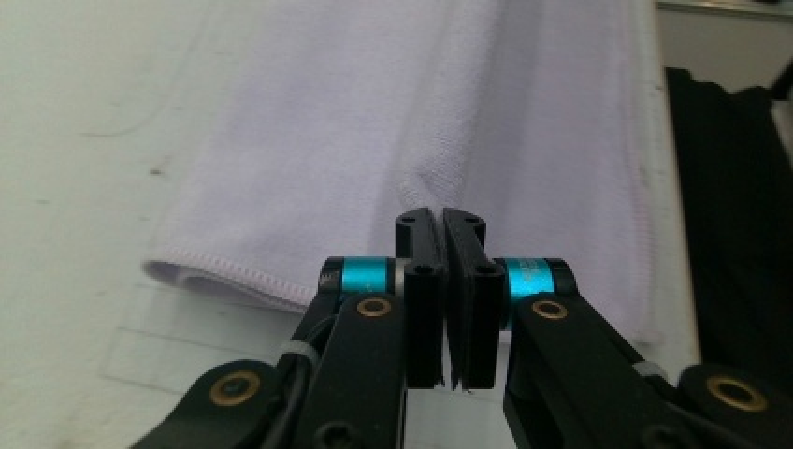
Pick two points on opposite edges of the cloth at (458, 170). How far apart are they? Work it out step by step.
True size ≈ 22.5 cm
Opposite edges: (193, 170), (638, 170)
Apparent size = 638 − 193 = 445 px
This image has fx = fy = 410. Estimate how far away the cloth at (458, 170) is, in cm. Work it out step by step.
Depth = focal length × true size / apparent size = 410 × 22.5 / 445 = 20.7 cm
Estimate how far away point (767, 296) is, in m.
0.27
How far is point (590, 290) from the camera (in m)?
0.18
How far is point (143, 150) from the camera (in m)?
0.21
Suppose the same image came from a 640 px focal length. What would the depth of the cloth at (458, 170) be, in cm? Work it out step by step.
Depth = focal length × true size / apparent size = 640 × 22.5 / 445 = 32.4 cm
